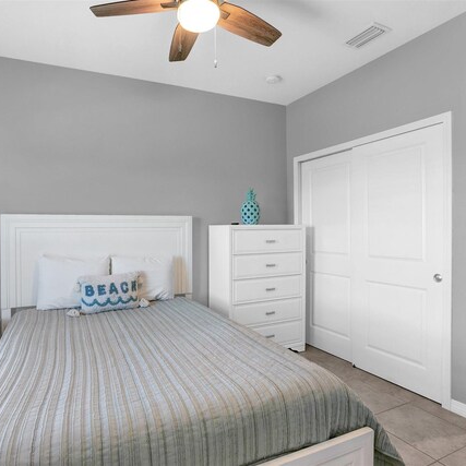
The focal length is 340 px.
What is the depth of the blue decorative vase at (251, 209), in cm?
328.5
